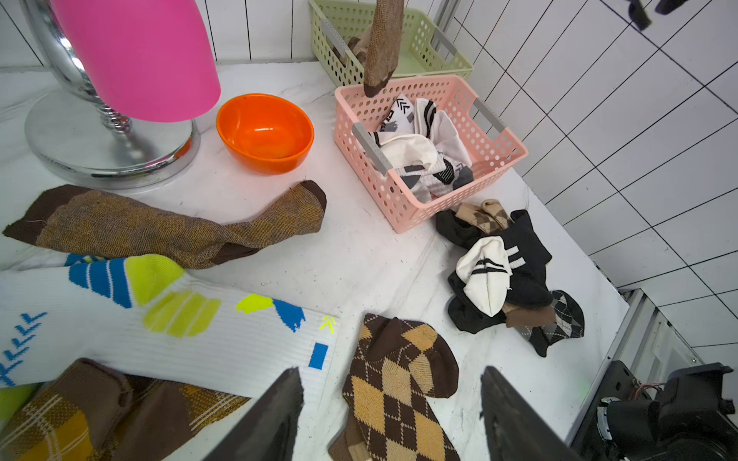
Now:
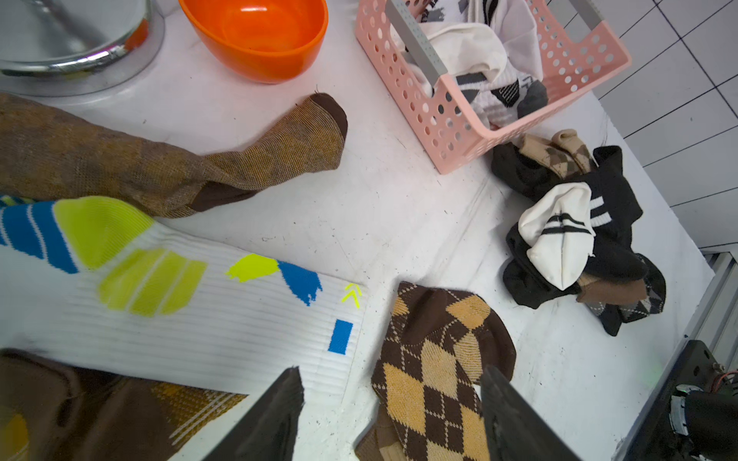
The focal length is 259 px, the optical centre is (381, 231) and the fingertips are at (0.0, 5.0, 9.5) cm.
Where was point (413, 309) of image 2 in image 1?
[375, 334]
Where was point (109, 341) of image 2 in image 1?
[151, 354]
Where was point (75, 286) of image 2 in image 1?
[128, 317]
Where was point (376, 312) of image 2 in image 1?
[347, 338]
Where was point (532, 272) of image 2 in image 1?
[468, 304]
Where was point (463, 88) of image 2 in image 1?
[409, 174]
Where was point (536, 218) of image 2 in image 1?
[467, 263]
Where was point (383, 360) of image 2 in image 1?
[351, 374]
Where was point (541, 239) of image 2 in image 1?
[471, 278]
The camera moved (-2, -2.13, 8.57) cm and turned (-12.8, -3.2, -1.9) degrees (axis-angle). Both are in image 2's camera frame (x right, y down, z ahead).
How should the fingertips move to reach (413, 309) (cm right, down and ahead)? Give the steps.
Same point in image 1: (375, 334)
Lens distortion: small, but non-square pixels can throw off triangulation
Estimated depth ≈ 22.5 cm
Right of the camera ≈ 2.8 cm
Down from the camera ≈ 6.3 cm
Offset = (right, down, depth) - fingertips = (2.8, 6.3, 22.5) - (0.0, 5.0, 9.5) = (2.8, 1.3, 13.0) cm
Is that point where the fingertips would close? no
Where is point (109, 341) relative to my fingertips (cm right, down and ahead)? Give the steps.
Same point in image 1: (151, 354)
Lens distortion: small
Corrected for the turn = (151, 354) rotated by (12.8, 3.2, 1.9) degrees = (188, 279)
Disparity in x = 188 - 109 = 79 px
Pixels from centre = 188 - 381 = -193 px
Depth = (focal length · move right - pixels from centre · move ahead) / disparity = (259 · (-2) - (-193) · 8.57) / 79 = (-518 - (-1654.01)) / 79 = 1136.01 / 79 = 14.4 cm
Right of the camera ≈ -15.2 cm
Down from the camera ≈ 5.7 cm
Offset = (right, down, depth) - fingertips = (-15.2, 5.7, 14.4) - (0.0, 5.0, 9.5) = (-15.2, 0.7, 4.9) cm
Is that point where the fingertips would close? no
